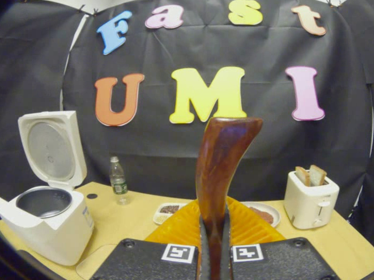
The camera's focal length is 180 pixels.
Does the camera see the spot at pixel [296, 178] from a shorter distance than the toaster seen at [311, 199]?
no
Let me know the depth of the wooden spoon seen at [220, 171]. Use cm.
8.3 cm
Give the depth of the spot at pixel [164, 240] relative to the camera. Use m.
0.080 m
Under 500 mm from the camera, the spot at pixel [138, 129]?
no
